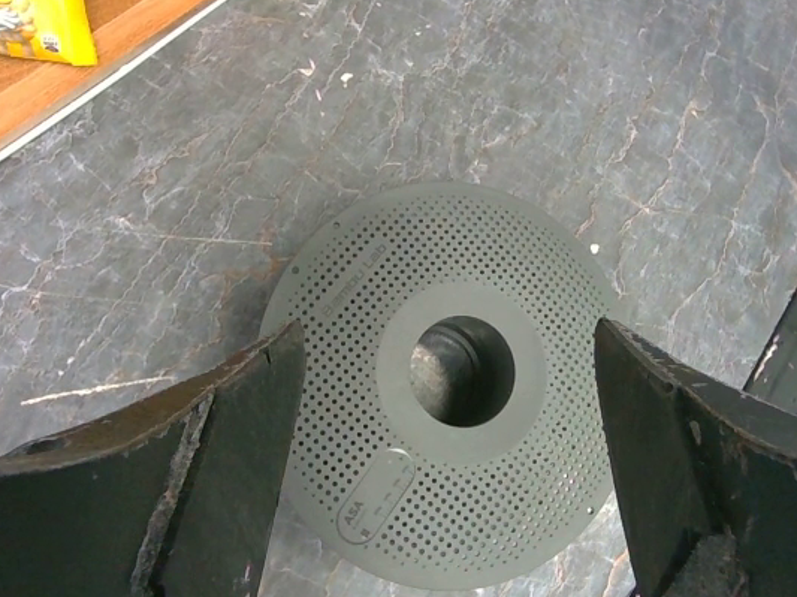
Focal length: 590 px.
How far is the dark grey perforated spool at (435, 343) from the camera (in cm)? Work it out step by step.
Physical size ≈ 19.4 cm
Edge pixels: (434, 184), (438, 587)
Size in pixels = sqrt((438 - 434)^2 + (587 - 184)^2) = 403 px
Depth = focal length * physical size / size in pixels = 590 * 19.4 / 403 = 28.4 cm
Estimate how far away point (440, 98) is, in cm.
40.0
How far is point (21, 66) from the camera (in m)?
0.310
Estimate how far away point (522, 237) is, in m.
0.319
